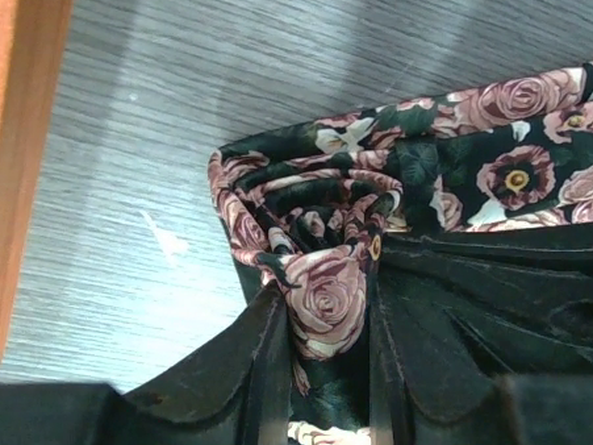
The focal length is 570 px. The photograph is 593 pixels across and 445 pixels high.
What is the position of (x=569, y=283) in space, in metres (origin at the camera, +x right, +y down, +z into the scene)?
(0.055, 0.012, 0.111)

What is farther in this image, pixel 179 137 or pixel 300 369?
pixel 179 137

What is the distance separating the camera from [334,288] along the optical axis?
11.9cm

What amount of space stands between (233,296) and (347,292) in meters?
0.099

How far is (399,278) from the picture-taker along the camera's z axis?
143mm

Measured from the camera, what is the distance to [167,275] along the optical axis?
204 mm

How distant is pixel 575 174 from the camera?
170mm

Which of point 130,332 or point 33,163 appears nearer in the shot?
point 33,163

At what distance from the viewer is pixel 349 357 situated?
124mm

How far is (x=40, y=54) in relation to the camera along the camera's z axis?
12.9 centimetres

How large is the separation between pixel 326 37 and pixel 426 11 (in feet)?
0.091

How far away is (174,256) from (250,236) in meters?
0.060

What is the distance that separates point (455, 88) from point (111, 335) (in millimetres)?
154

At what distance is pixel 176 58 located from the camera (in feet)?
0.513

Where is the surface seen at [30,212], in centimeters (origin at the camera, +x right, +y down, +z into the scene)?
(-8.3, -0.3, 18.5)

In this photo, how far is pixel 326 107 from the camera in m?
0.167

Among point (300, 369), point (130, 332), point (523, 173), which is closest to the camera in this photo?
point (300, 369)

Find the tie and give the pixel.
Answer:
(516, 170)
